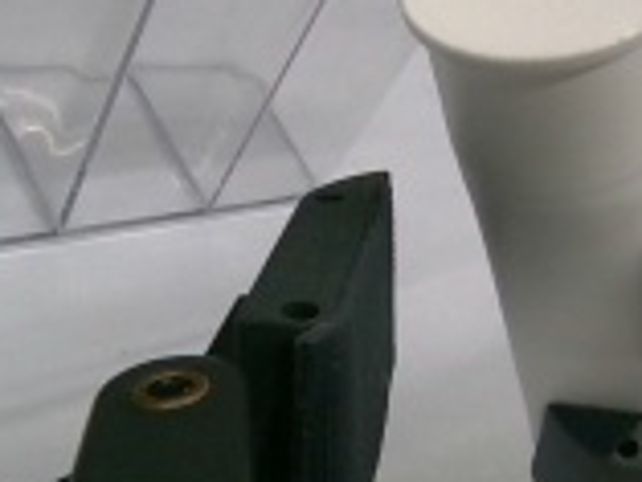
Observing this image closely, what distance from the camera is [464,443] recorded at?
24.3cm

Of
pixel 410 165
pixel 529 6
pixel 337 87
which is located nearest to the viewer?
pixel 529 6

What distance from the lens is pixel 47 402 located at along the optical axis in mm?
203

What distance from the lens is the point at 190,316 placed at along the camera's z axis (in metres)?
0.233

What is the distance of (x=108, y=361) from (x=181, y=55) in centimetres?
7.2

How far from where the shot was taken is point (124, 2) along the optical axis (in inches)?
6.92

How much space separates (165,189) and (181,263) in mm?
20

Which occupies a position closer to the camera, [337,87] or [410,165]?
[337,87]

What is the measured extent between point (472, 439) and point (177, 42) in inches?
5.19

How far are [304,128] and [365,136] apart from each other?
7.3 cm

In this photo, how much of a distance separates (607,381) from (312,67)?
0.129 metres

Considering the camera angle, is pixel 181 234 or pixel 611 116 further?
pixel 181 234

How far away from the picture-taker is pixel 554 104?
0.240 ft

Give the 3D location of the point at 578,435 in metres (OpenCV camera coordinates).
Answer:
(0.035, 0.026, 0.115)

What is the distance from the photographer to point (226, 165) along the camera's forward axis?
0.240 m

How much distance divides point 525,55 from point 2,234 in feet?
0.572

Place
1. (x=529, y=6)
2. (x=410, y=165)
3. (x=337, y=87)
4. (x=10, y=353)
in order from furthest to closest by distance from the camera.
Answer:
(x=410, y=165), (x=337, y=87), (x=10, y=353), (x=529, y=6)

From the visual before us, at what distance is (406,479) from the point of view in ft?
0.746

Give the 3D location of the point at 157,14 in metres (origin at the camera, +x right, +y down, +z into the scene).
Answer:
(-0.031, -0.044, 0.182)

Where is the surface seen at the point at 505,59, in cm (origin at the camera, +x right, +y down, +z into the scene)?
(1.5, -1.5, 7.1)

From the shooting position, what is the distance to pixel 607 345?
0.107m

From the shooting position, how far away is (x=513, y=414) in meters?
0.258
